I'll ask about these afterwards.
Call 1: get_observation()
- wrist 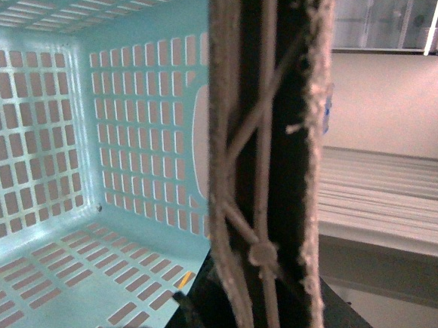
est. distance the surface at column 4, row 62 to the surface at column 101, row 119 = 0.100 m
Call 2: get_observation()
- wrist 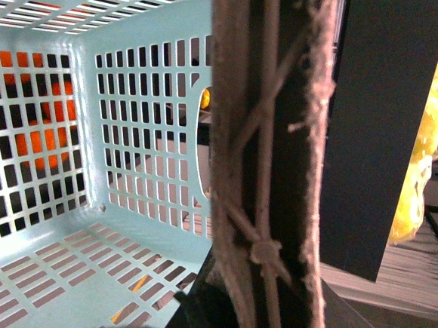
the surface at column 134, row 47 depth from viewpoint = 0.289 m
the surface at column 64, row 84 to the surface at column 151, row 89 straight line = 0.102 m
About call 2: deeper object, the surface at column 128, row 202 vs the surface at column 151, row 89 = the surface at column 128, row 202
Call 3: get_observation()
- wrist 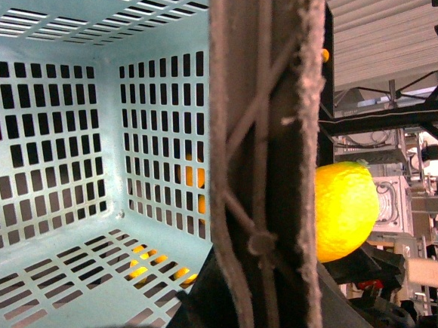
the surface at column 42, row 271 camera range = 0.286 m
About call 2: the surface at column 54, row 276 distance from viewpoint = 0.280 m
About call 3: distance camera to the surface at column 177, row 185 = 0.317 m
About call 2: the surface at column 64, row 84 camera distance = 0.318 m
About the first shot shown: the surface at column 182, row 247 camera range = 0.311 m
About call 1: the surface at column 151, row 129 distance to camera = 0.302 m
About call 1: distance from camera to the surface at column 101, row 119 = 0.330 m
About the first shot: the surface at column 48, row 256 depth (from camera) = 0.300 m
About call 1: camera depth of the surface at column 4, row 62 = 0.261 m
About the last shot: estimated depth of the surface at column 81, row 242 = 0.326 m
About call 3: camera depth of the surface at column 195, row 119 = 0.283 m
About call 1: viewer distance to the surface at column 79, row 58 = 0.310 m
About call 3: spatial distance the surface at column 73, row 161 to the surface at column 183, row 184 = 0.125 m
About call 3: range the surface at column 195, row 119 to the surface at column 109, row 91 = 0.121 m
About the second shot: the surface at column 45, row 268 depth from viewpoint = 0.291 m
